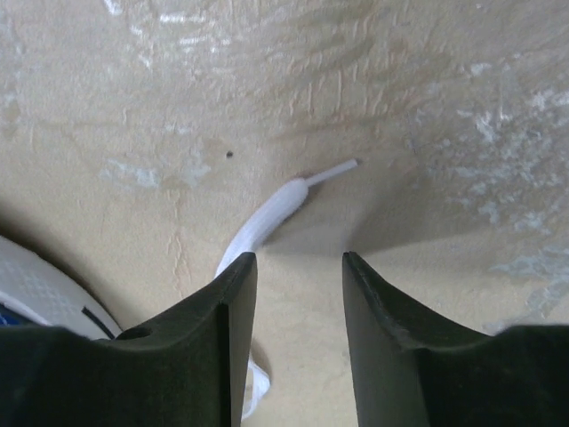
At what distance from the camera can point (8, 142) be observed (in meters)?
0.15

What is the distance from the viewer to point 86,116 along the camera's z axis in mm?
137

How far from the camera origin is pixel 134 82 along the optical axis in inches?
4.95

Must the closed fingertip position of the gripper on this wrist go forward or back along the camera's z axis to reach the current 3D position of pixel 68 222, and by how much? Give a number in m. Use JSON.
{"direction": "forward", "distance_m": 0.021}

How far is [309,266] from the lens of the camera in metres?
0.16

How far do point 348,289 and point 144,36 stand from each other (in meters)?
0.10

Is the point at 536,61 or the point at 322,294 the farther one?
the point at 322,294

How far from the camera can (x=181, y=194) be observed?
5.89 inches

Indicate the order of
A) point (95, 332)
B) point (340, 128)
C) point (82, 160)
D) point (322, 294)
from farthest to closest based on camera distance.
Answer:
point (95, 332) → point (322, 294) → point (82, 160) → point (340, 128)

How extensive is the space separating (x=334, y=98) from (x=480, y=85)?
41mm

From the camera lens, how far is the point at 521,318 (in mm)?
157

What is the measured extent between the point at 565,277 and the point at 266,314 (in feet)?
0.41

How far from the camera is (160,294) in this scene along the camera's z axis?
0.19m

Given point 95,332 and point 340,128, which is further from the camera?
point 95,332

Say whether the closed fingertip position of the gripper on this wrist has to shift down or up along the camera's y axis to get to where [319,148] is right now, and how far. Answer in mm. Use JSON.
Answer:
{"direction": "up", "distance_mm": 39}

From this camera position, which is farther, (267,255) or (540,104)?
(267,255)

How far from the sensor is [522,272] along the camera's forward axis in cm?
14.3

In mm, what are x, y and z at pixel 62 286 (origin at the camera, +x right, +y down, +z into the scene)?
(-101, 33, 180)

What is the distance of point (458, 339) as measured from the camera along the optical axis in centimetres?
6.9

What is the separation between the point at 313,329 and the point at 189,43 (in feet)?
0.44

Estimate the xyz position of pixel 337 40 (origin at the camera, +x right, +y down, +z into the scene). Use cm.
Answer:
(1.5, -4.8, 10.7)

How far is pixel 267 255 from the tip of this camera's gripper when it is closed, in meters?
0.02

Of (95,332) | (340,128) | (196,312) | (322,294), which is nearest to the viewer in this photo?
(196,312)

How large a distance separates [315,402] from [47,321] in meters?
0.15

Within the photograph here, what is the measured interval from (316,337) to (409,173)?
100mm

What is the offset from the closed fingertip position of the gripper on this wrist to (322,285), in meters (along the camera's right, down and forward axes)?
(0.011, 0.013, 0.016)

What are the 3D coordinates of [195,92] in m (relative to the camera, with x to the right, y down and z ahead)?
(-0.028, -0.038, 0.124)
